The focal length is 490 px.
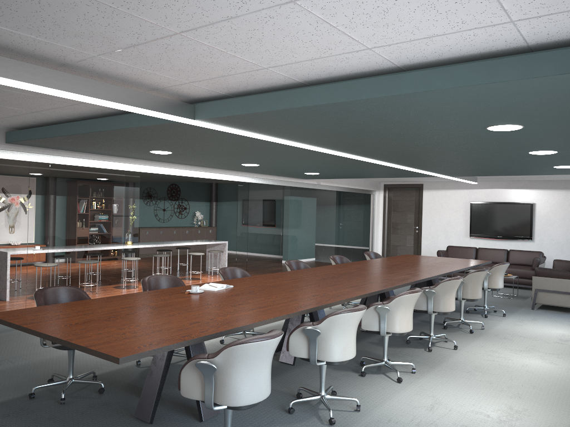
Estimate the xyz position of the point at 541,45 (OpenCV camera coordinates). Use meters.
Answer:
(1.18, -0.77, 2.27)

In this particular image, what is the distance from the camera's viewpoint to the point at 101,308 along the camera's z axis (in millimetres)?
3315

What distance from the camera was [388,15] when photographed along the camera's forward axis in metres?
1.97

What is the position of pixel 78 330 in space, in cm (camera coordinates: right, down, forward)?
(-114, 65, 273)

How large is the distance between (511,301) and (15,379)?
23.7 ft

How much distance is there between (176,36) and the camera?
229 centimetres

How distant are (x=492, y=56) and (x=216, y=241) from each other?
854 centimetres

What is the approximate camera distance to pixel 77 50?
253 centimetres

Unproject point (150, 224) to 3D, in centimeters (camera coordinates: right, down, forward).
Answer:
(-386, 33, 1416)

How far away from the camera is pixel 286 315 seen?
3299 mm

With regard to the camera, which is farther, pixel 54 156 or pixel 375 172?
pixel 375 172

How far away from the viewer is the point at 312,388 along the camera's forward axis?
3904 mm

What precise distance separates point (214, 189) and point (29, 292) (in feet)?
34.3

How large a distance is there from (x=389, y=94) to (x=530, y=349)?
388cm

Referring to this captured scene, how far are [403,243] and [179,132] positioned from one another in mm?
9194

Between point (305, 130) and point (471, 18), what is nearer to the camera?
point (471, 18)

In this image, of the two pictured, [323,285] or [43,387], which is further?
[323,285]

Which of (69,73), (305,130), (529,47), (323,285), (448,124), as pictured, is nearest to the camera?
(529,47)

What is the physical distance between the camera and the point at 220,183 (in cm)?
1590

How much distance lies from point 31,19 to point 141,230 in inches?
462

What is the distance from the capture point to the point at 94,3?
1933 mm

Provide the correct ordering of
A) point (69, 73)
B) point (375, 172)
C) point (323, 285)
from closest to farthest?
point (69, 73) → point (323, 285) → point (375, 172)

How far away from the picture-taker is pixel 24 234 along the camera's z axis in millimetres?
5540
